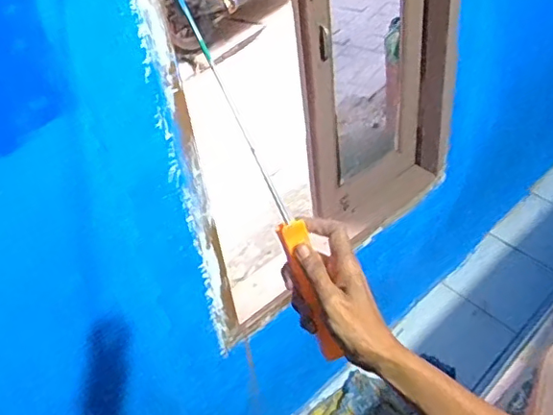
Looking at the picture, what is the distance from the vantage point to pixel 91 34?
65.7cm

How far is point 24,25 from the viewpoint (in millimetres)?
601

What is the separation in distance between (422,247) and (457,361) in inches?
12.78

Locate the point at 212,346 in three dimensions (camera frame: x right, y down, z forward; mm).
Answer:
(-128, 273, 1155)

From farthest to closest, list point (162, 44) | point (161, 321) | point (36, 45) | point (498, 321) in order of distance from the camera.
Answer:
point (498, 321)
point (161, 321)
point (162, 44)
point (36, 45)

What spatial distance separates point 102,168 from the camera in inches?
29.89

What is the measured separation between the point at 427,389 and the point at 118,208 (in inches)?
20.39

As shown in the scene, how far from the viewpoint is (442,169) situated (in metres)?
1.45

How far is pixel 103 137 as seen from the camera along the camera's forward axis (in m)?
0.73

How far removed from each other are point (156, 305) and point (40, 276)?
21.9 cm

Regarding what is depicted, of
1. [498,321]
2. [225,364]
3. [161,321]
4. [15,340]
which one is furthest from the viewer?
[498,321]

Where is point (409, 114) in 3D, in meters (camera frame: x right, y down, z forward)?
(0.352, -0.250, 1.380)

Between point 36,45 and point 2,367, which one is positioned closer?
point 36,45

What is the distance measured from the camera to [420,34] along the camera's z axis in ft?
4.03

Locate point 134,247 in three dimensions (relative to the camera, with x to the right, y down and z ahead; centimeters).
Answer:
(-22.1, 5.6, 87.0)

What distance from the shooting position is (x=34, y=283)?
80.7 cm

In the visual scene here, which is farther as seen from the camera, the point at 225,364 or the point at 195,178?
the point at 225,364

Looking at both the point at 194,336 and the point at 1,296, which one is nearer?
the point at 1,296

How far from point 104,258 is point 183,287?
0.627ft

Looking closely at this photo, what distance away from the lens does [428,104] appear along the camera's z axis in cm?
134.8

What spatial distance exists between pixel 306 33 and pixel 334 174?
38.6cm

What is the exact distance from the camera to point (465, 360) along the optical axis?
1.52 metres

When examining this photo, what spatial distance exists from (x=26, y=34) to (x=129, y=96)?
16.1 centimetres
